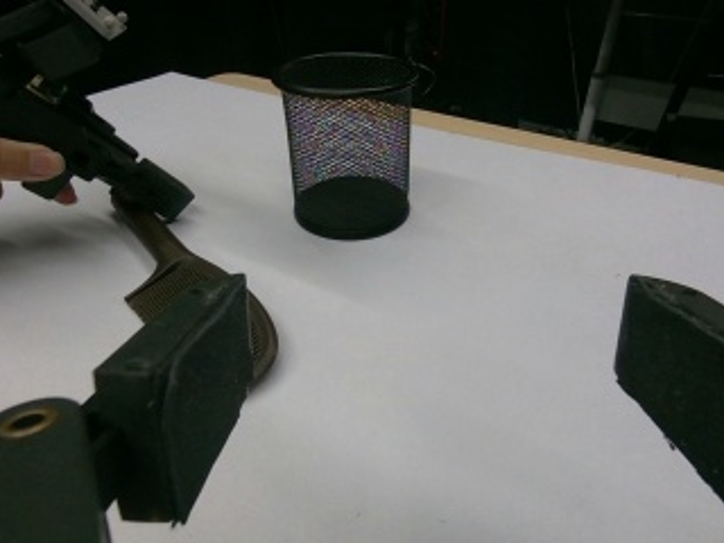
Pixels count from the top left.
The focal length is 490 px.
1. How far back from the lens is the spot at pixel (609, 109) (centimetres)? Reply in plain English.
The scene depth at the spot at pixel (609, 109) is 151.9 cm.
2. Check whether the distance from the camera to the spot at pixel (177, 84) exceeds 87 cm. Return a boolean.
False
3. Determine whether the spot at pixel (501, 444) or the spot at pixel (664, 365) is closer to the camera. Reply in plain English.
Checking the spot at pixel (501, 444) against the spot at pixel (664, 365), the one with less depth is the spot at pixel (664, 365).
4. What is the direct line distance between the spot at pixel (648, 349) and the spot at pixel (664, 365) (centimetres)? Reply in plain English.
A straight line from the spot at pixel (648, 349) to the spot at pixel (664, 365) would be 0.5 cm long.
